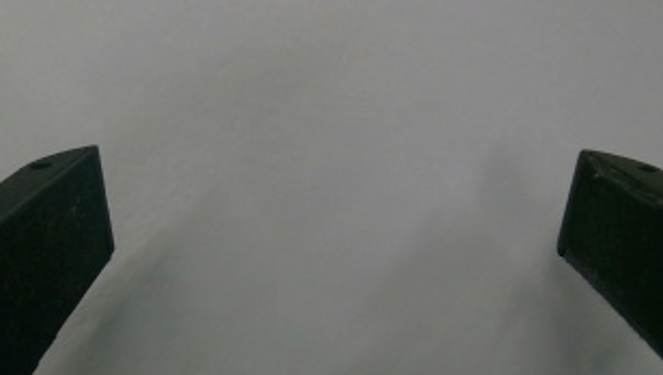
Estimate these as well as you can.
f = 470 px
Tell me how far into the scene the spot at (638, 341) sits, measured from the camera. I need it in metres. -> 0.108
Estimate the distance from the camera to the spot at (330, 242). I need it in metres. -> 0.115
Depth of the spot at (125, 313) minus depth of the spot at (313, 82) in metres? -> -0.029
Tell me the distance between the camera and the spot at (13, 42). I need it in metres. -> 0.138
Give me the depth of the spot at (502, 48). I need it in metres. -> 0.144
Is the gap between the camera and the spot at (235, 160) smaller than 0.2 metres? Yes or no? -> Yes.
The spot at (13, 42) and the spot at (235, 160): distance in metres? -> 0.084
